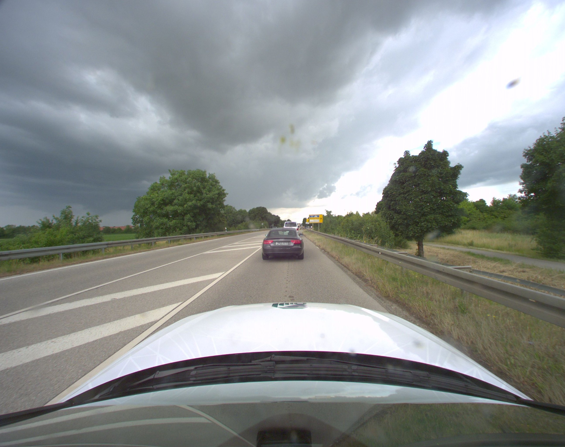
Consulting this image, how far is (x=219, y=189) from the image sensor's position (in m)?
30.0

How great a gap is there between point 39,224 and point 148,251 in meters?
5.89

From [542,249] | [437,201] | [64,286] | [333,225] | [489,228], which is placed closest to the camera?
[64,286]

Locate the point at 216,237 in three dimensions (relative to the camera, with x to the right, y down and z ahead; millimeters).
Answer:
(-8411, 1860, 25609)

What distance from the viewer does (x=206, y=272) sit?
22.4ft

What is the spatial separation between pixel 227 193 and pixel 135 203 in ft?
41.1

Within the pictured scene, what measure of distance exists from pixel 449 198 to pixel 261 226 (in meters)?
64.5

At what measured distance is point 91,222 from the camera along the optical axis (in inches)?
498

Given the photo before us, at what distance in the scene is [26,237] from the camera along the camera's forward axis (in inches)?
376

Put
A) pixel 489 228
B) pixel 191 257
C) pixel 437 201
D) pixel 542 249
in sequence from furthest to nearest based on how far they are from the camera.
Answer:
pixel 489 228
pixel 542 249
pixel 437 201
pixel 191 257

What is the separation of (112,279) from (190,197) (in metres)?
21.5

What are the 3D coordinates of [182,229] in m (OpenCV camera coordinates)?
(-12.62, 0.83, 25.58)

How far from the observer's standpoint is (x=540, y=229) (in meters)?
15.6

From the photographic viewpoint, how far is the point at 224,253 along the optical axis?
1165 cm

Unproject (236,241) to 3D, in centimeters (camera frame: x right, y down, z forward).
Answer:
(-471, 182, 1993)

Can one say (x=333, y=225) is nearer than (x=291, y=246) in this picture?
No

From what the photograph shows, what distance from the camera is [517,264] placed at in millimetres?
11214

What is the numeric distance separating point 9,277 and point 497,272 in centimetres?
2019

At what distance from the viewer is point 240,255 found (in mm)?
10818

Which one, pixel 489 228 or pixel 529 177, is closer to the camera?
pixel 529 177

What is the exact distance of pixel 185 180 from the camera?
2696 cm

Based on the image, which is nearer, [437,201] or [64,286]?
[64,286]

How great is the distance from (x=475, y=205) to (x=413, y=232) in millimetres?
56183
